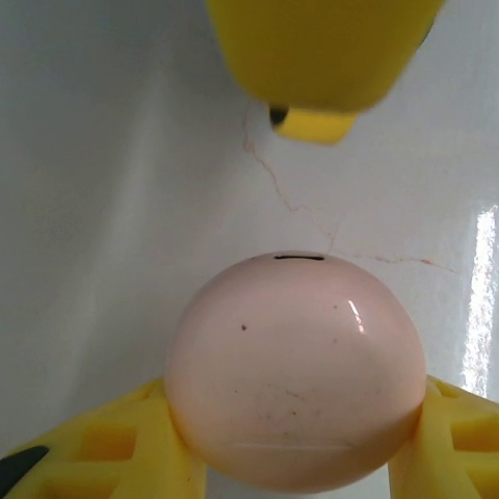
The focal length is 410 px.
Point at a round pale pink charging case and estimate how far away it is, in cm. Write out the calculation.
Pixel: (294, 379)
Edges: (171, 349), (423, 395)
Size in the image = √((423 − 171)² + (395 − 349)²) = 256 px
Real size ≈ 4.6 cm
Depth = focal length × real size / size in the image = 410 × 4.6 / 256 = 7.4 cm
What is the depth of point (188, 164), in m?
0.147
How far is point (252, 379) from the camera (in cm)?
6.8
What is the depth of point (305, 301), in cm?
6.6
